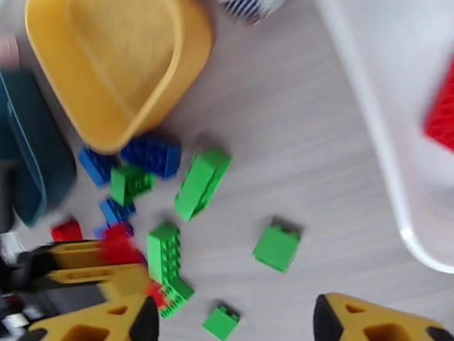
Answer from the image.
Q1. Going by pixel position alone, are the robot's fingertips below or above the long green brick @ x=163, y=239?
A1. Below

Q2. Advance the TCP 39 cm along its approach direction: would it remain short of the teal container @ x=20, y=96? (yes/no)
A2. No

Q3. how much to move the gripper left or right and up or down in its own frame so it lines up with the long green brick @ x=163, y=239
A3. 8.1 cm left / 14.6 cm down

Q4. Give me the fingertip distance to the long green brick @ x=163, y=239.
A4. 25.1 cm

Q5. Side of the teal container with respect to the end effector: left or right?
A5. Left

